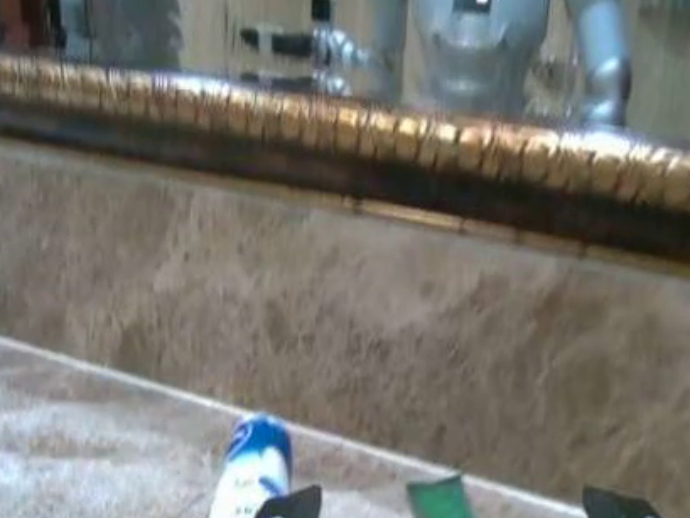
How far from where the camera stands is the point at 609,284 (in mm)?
313

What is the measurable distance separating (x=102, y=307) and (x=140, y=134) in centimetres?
11.5

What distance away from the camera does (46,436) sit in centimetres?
38.7

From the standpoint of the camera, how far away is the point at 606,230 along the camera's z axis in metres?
0.307

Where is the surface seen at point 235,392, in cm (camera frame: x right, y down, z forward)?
(-8.1, 7.6, 42.6)

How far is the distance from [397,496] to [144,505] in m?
0.149

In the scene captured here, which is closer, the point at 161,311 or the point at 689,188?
the point at 689,188

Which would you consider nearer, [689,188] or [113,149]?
[689,188]

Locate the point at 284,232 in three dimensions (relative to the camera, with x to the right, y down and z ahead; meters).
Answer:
(-0.040, -0.013, 0.395)

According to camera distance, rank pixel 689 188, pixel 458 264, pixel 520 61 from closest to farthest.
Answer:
pixel 689 188
pixel 458 264
pixel 520 61

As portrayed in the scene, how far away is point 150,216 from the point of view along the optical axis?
1.436ft

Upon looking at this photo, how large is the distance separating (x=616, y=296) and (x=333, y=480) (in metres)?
0.199

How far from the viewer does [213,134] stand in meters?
0.399

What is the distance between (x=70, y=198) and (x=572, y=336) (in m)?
0.385

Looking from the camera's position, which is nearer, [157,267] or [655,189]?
[655,189]

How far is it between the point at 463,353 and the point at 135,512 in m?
0.207

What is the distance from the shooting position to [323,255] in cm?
38.5

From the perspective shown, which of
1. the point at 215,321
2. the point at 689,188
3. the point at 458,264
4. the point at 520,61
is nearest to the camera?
the point at 689,188

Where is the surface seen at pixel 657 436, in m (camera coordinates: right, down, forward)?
(0.192, 0.081, 0.309)

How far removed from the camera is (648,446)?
31.2cm

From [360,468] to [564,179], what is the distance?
19.3cm

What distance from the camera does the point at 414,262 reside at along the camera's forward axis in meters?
0.360

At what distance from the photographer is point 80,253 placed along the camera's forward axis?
18.45 inches
